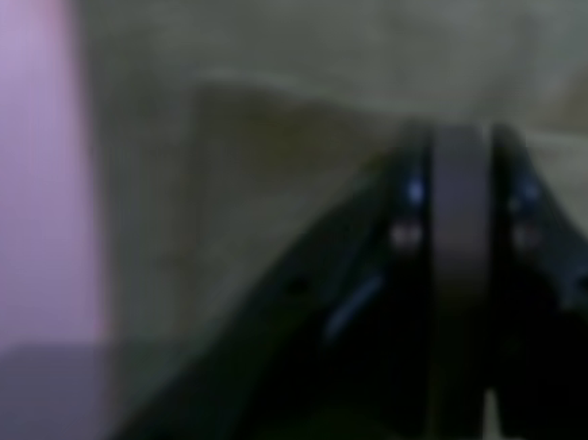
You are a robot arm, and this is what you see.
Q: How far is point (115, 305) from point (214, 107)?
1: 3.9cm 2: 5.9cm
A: 1
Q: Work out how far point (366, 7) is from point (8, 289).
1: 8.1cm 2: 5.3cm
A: 1
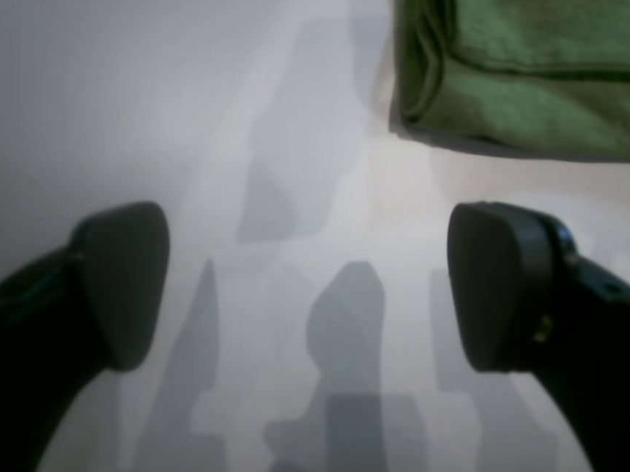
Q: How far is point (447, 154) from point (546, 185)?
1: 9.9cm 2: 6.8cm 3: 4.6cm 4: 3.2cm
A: 3
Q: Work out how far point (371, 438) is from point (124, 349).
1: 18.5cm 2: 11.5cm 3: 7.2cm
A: 2
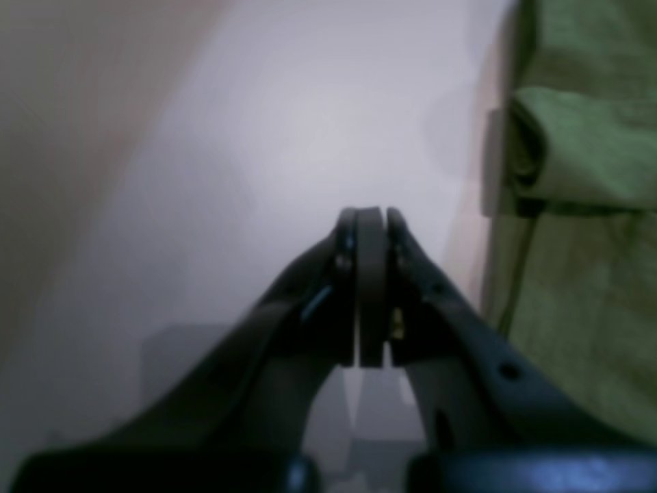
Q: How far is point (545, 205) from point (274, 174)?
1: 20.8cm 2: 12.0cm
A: 2
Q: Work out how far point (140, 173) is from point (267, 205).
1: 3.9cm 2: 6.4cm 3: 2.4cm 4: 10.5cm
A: 2
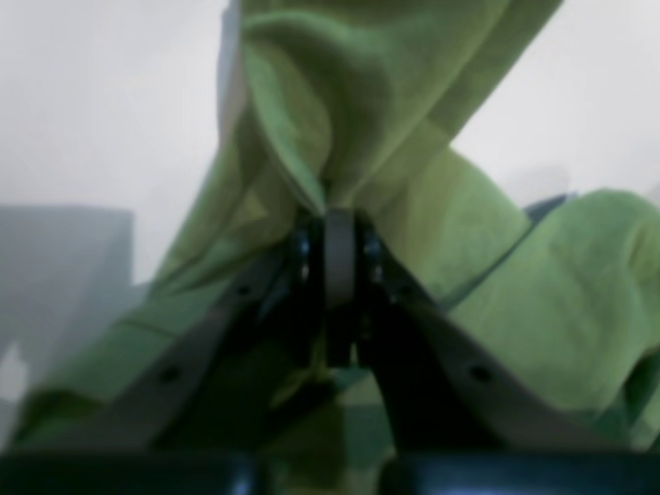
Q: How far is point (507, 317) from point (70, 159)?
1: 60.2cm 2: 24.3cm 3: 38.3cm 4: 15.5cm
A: 4
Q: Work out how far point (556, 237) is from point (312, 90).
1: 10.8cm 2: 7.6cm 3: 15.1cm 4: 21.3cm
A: 1
